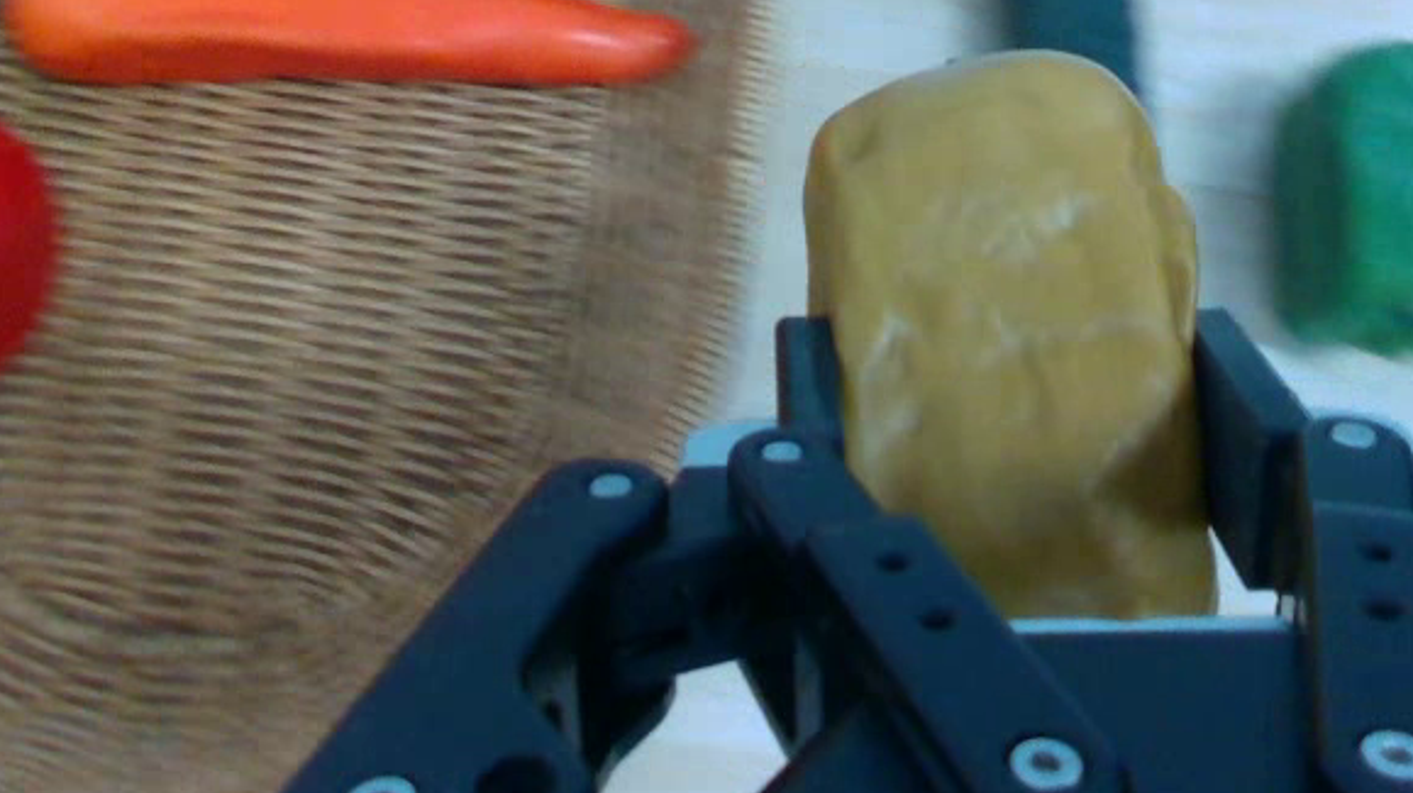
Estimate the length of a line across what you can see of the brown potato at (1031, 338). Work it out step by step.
True span ≈ 4.4 cm
Endpoints: (838, 351), (1194, 328)
Apparent span = √((1194 - 838)² + (351 - 328)²) = 357 px
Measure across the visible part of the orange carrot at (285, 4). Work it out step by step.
True span ≈ 15.6 cm
Endpoints: (3, 3), (616, 6)
Apparent span = √((616 - 3)² + (6 - 3)²) = 613 px
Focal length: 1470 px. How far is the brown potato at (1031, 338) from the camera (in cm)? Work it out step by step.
Depth = focal length · true span / apparent span = 1470 · 4.4 / 357 = 18.1 cm
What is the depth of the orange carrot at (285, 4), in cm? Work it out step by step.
Depth = focal length · true span / apparent span = 1470 · 15.6 / 613 = 37.4 cm
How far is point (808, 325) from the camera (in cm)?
18.5
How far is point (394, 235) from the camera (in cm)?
40.2
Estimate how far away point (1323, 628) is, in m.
0.106
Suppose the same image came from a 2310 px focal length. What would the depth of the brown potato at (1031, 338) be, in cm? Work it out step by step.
Depth = focal length · true span / apparent span = 2310 · 4.4 / 357 = 28.5 cm
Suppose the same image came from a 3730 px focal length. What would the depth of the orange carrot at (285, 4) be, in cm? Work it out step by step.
Depth = focal length · true span / apparent span = 3730 · 15.6 / 613 = 94.9 cm
